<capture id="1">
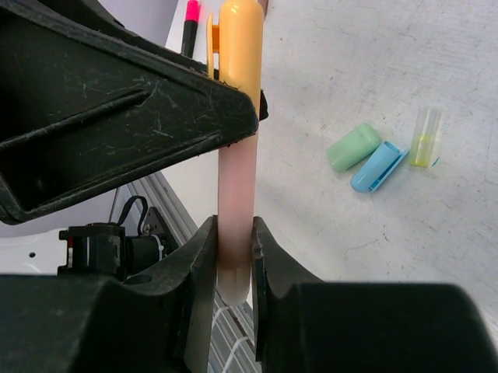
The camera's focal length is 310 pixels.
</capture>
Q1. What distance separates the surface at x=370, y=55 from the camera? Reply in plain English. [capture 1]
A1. The camera is 9.8 inches from the surface at x=370, y=55.

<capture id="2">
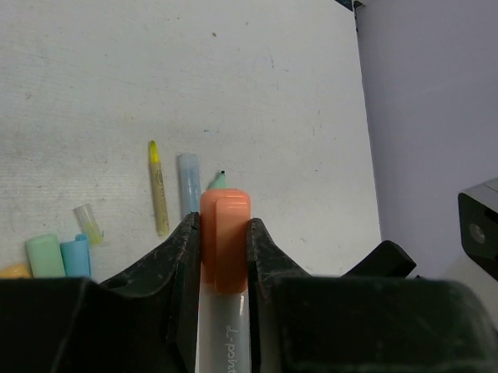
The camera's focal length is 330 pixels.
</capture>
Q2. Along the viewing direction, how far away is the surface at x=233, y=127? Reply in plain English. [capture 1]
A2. That's 3.9 inches.

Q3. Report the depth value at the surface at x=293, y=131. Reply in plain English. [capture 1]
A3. Depth: 12.2 inches.

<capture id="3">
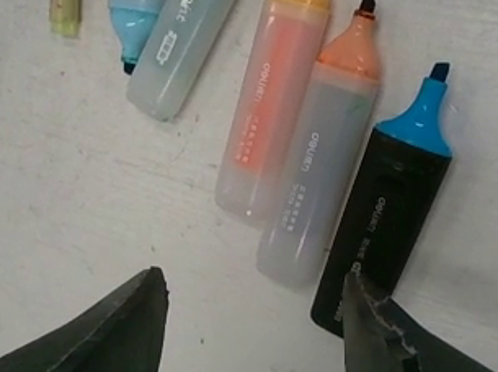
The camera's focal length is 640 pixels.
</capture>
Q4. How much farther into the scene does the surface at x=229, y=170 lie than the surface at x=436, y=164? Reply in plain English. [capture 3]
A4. Estimated 1.4 inches.

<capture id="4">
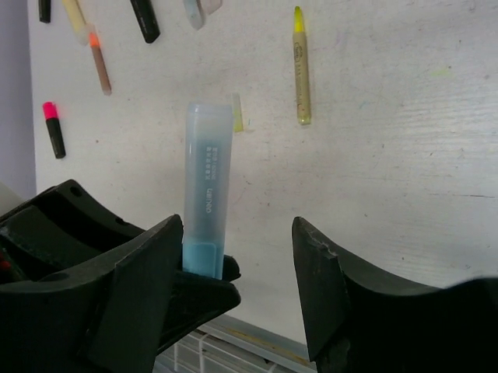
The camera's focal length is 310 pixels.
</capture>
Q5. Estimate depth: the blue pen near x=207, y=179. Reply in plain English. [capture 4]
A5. The depth is 6.3 inches.

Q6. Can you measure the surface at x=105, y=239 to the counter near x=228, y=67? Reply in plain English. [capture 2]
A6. Roughly 11.1 inches.

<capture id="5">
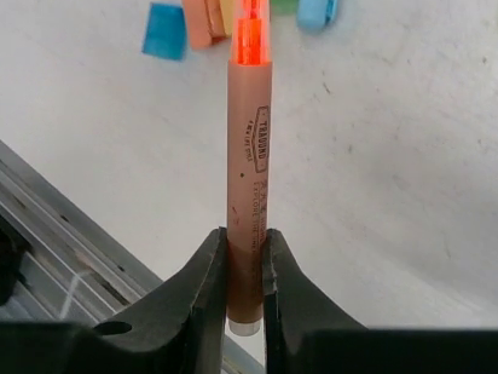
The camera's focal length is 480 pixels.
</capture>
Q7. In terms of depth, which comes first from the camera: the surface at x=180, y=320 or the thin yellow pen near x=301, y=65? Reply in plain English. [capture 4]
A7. The surface at x=180, y=320, it seems.

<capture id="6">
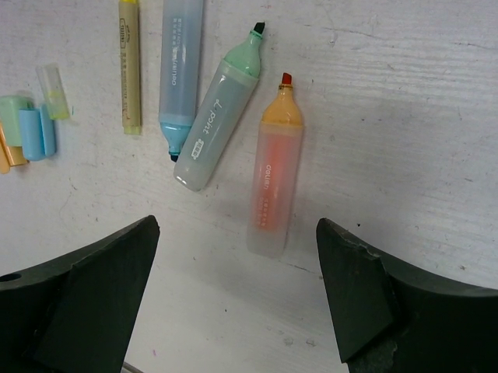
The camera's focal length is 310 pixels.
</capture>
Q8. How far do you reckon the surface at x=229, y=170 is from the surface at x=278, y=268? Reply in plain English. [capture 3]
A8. My estimate is 1.6 inches.

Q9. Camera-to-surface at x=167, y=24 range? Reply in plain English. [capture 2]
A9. The surface at x=167, y=24 sits about 15.7 inches away.

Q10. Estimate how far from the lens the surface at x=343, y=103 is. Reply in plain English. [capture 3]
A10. Estimated at 8.4 inches.

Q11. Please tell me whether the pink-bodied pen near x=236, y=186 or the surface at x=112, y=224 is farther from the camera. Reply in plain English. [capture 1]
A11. the surface at x=112, y=224

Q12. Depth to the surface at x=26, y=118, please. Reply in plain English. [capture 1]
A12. The surface at x=26, y=118 sits about 3.9 inches away.

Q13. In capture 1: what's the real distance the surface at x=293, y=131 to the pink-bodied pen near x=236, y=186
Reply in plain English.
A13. The distance is about 8.1 inches.

